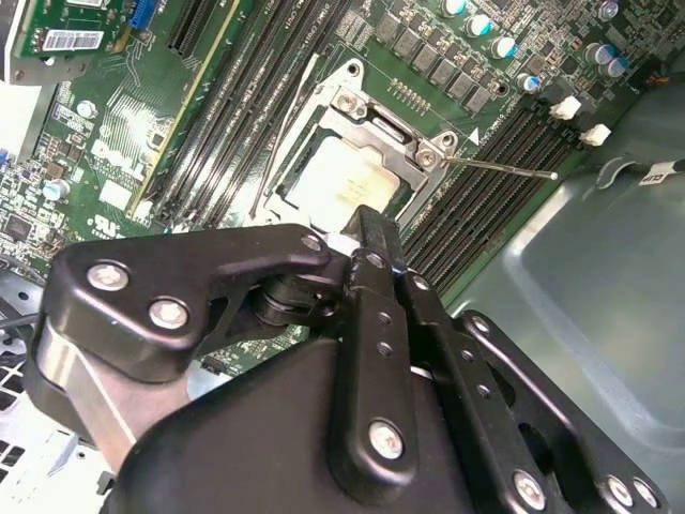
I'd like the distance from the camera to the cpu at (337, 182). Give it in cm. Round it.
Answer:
21cm
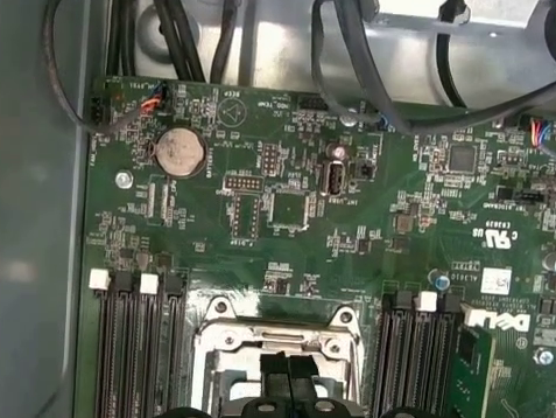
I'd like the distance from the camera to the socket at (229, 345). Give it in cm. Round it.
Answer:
20cm
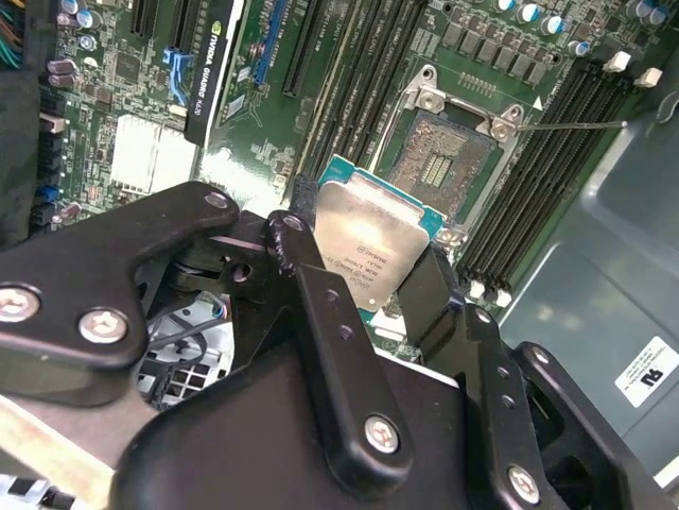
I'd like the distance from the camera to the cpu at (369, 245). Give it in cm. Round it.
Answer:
14cm
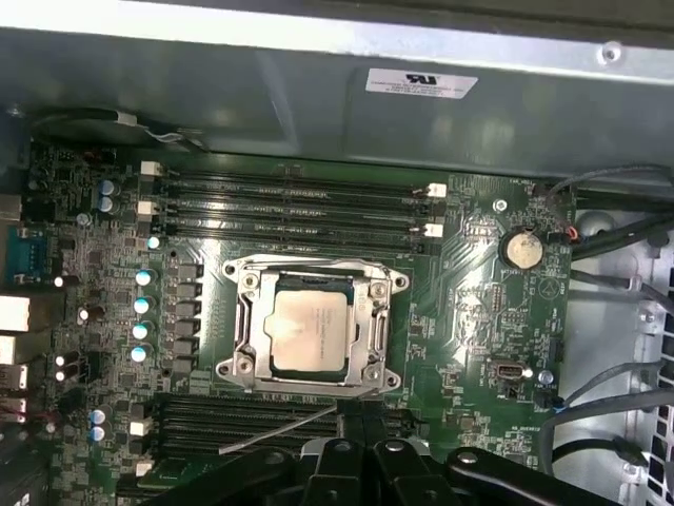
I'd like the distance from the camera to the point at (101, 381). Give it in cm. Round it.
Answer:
23cm
